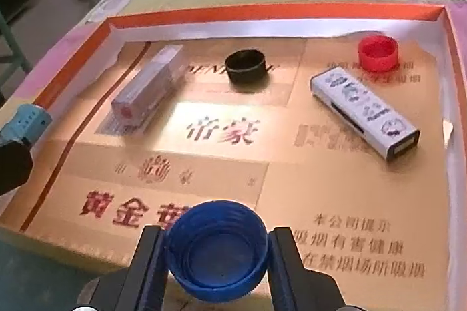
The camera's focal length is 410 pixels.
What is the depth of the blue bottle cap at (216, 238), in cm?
12.3
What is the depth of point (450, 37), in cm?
24.3
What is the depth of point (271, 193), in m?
0.224
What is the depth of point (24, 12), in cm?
257.0
